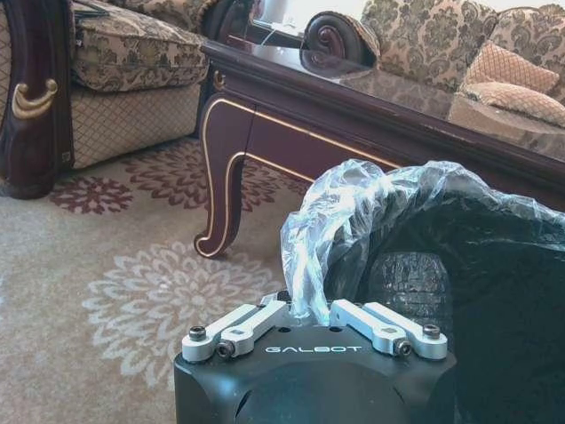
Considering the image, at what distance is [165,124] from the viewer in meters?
1.33

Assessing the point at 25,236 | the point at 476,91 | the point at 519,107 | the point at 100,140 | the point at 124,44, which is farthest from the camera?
the point at 476,91

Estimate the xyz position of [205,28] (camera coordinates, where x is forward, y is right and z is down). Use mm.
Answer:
(1309, -287, -687)

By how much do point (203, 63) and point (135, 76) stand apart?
1.061 feet

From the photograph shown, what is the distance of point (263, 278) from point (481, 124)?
59.6cm

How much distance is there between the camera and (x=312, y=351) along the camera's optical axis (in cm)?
13.5

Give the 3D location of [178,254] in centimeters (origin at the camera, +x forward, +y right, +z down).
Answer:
(89.6, -26.7, 11.0)

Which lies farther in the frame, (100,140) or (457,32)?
(457,32)

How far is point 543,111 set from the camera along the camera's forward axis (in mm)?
1511

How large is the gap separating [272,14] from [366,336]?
2891 mm

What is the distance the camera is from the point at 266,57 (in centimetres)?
68.6

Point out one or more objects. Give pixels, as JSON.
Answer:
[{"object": "trash bin", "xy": [460, 292]}]

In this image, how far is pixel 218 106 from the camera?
0.74 meters

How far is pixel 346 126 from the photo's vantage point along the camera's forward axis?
0.65 m

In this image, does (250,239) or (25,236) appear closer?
(25,236)

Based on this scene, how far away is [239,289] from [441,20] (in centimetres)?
202.7

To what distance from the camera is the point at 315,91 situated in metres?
0.62

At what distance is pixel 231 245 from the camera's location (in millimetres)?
983
